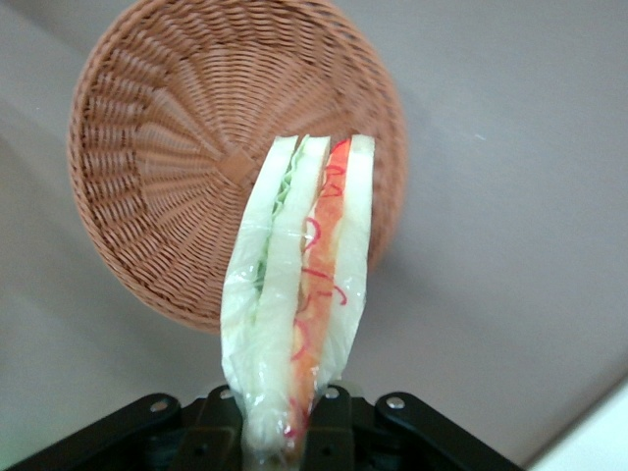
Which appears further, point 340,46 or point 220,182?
point 220,182

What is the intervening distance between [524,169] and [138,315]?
0.409 m

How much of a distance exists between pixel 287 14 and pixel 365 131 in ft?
0.354

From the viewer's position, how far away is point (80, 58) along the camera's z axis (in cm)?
37.2

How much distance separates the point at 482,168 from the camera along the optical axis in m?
0.329

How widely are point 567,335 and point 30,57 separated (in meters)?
0.583

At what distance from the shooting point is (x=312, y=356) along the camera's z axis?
0.116 m

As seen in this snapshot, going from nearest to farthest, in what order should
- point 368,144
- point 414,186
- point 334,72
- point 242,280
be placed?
point 242,280 < point 368,144 < point 334,72 < point 414,186

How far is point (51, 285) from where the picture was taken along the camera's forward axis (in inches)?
16.78

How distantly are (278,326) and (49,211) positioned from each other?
40.5 cm

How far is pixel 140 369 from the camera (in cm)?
42.7

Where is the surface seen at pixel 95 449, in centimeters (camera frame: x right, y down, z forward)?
(-5.3, 5.0, 9.1)

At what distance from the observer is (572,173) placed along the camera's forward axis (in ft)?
1.045

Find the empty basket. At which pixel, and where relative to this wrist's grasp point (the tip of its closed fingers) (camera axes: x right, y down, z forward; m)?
(168, 167), offset (-0.130, -0.123, 0.199)

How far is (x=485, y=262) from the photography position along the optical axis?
34.3 cm

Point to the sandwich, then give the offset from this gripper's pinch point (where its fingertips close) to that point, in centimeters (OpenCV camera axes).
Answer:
(305, 295), offset (0.8, -3.4, -3.6)

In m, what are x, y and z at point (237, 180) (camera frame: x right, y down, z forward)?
(-0.073, -0.056, 0.353)

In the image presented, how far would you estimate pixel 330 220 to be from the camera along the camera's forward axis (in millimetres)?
145

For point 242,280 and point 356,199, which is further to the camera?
point 356,199
